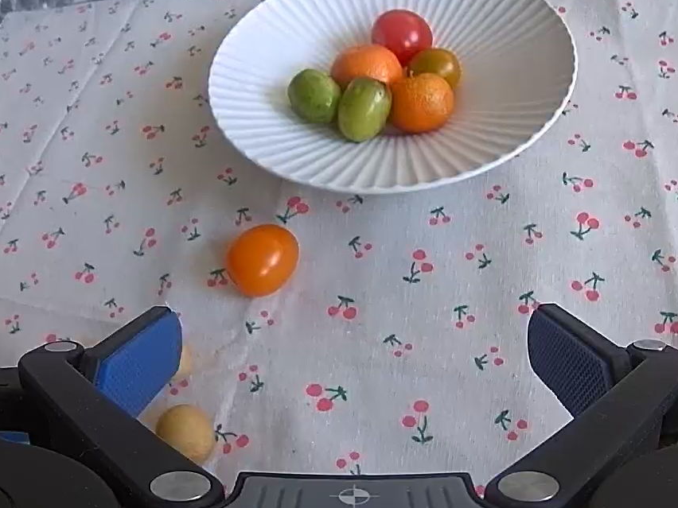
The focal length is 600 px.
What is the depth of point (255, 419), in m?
0.243
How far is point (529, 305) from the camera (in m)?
0.260
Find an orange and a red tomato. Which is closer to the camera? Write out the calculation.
Orange: pixel (423, 99), depth ~ 31.6 cm
Red tomato: pixel (401, 31), depth ~ 35.7 cm
Depths: 31.6 < 35.7
Closer to the camera: orange
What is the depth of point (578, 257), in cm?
27.6
